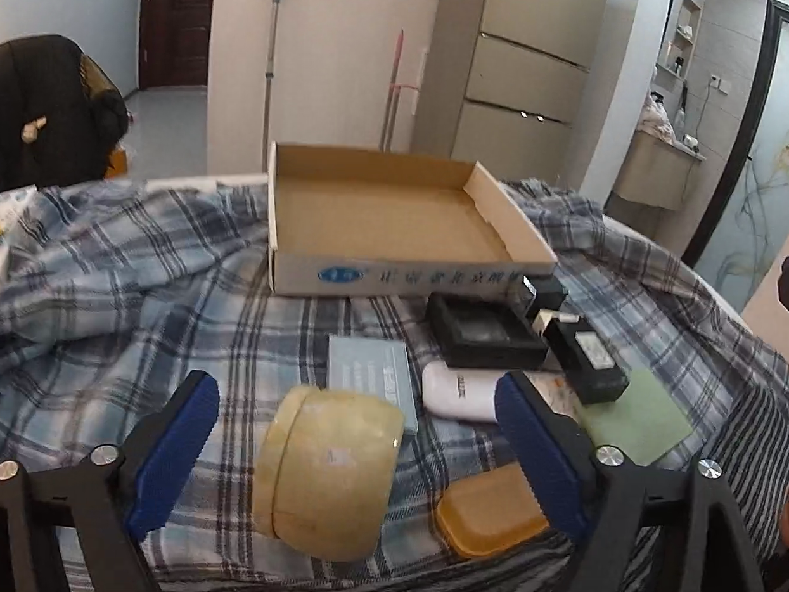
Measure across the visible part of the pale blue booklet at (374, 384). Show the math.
True size ~ 4.8 cm
Edge pixels: (326, 382), (412, 386)
Size in pixels = sqrt((412 - 326)**2 + (386 - 382)**2) = 86 px
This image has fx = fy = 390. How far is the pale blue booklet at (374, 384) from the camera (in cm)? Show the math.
Depth = focal length * true size / size in pixels = 390 * 4.8 / 86 = 21.8 cm
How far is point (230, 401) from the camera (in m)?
0.198
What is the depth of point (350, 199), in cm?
39.3
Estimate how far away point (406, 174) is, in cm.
43.1
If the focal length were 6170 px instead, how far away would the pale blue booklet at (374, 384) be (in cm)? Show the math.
Depth = focal length * true size / size in pixels = 6170 * 4.8 / 86 = 344.4 cm
